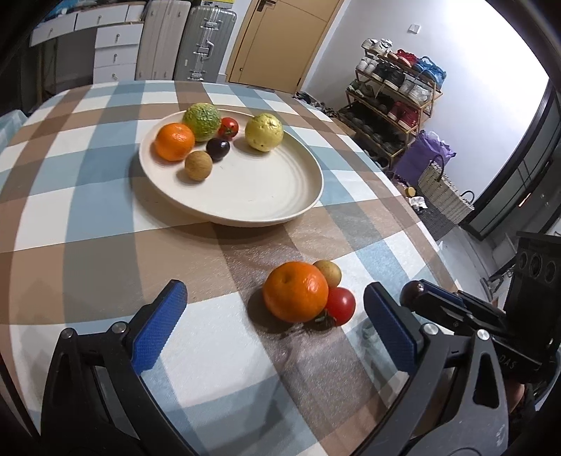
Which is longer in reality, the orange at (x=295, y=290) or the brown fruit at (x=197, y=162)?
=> the orange
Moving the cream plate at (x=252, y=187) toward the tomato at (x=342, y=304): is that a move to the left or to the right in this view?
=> right
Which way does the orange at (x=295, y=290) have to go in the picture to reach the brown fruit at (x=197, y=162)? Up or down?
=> up
